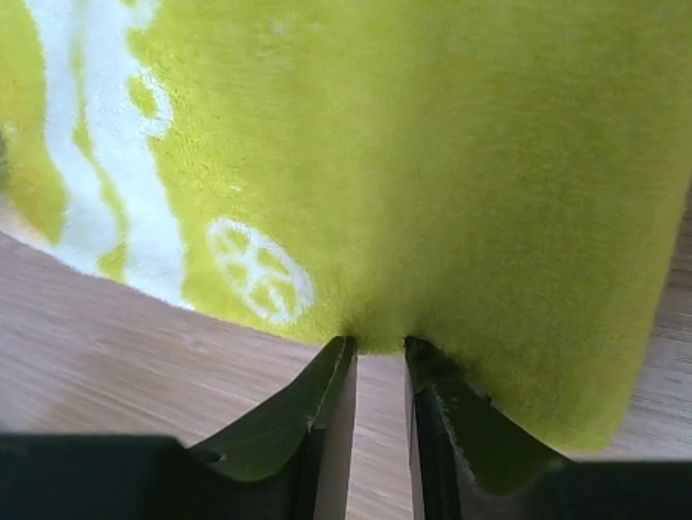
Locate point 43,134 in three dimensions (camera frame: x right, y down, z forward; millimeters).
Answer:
(-84, -35, 172)

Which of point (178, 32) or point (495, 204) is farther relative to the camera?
point (178, 32)

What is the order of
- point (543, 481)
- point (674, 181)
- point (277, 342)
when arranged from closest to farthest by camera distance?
1. point (543, 481)
2. point (674, 181)
3. point (277, 342)

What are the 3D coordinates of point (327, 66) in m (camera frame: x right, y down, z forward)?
(-0.003, -0.035, 0.110)

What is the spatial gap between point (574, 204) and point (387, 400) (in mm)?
92

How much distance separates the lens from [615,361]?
0.371 ft

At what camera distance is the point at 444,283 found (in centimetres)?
12.3

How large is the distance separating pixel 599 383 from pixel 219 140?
0.10 m

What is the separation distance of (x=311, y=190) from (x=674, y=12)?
7.5cm

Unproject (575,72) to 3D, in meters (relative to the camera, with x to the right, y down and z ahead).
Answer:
(0.034, -0.028, 0.087)

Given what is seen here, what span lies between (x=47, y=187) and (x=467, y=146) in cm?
13.5

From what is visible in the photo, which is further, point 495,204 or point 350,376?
point 350,376

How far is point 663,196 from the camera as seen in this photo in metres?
0.09

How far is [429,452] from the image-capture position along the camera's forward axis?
0.09m

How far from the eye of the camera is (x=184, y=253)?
16.5 cm

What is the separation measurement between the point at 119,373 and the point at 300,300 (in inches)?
6.41

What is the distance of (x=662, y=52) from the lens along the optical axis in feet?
0.26

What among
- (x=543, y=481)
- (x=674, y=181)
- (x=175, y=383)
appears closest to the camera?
(x=543, y=481)

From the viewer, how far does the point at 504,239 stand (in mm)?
110

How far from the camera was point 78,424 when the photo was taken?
1.193ft

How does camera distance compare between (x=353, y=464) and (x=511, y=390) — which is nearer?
(x=511, y=390)

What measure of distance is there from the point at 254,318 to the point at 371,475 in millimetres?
75

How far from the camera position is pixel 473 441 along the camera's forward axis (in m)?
0.08
